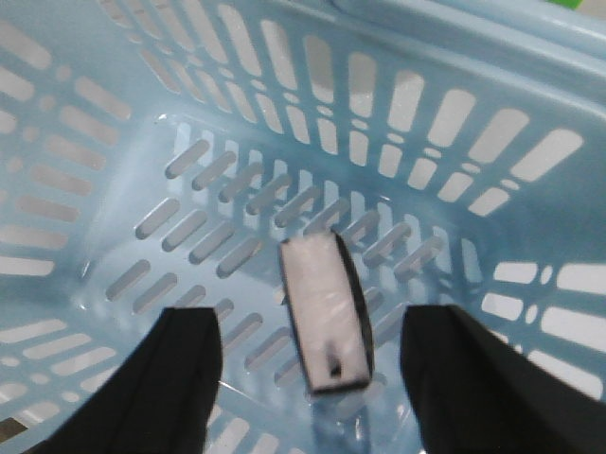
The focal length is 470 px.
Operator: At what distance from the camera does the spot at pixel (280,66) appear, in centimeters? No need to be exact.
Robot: Estimated at 21 centimeters.
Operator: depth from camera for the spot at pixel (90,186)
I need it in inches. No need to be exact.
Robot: It's about 12 inches away.
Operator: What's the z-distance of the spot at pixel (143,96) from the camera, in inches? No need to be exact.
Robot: 12 inches, roughly.
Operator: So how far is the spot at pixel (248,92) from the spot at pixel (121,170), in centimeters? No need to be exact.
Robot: I'd say 13 centimeters.
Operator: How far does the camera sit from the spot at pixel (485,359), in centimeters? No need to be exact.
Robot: Around 9 centimeters.
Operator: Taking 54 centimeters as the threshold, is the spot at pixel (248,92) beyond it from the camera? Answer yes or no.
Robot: no
